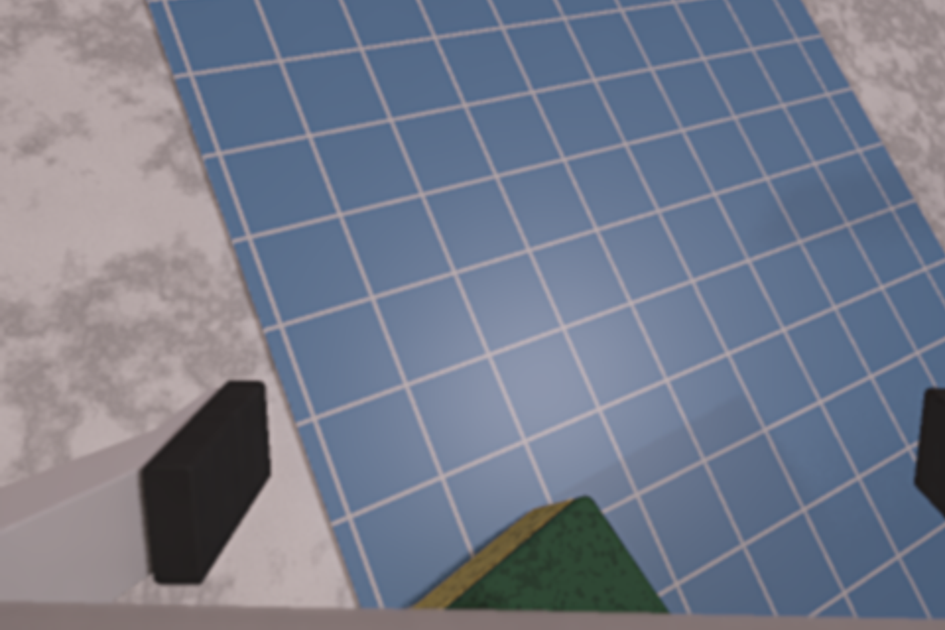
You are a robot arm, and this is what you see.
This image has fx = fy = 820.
[INFO] TCP correction for point (288, 258) (cm): 8 to the left; 0 up
[INFO] required lateral move for point (422, 2): left
[INFO] remaining end effector advance to point (288, 258) (cm): 11
[INFO] point (422, 2) vertical offset from gripper line, tool frame (cm): 8 up
[INFO] point (422, 2) along-axis offset from the gripper tips (cm): 18
